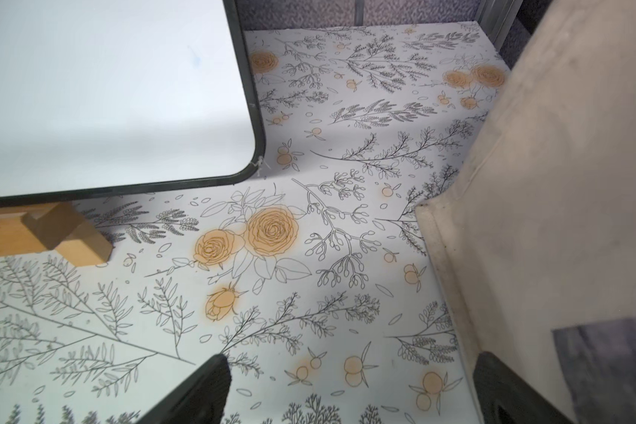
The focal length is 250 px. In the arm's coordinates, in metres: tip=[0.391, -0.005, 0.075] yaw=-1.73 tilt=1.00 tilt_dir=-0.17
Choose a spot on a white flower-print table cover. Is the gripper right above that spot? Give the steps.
White flower-print table cover: at (276, 271)
Where the gripper would land: (347, 374)
Offset right in the image ~ -0.050 m
Offset up in the image ~ 0.058 m
Image right, in the arm's axes = (cos(yaw), sin(yaw)) = (cos(-1.73), sin(-1.73)) = (-0.159, -0.987)
Image up, in the arm's axes = (-sin(yaw), cos(yaw)) = (0.987, -0.159)
Move = offset right * image right + offset up * image up = -0.050 * (-0.159, -0.987) + 0.058 * (0.987, -0.159) = (0.065, 0.040) m
Goal = tip + move = (0.391, -0.005) + (0.065, 0.040) = (0.456, 0.035) m
Distance to move = sqrt(0.065**2 + 0.040**2) = 0.076 m
Lined up (within 0.02 m)? 0.076 >= 0.02, so no
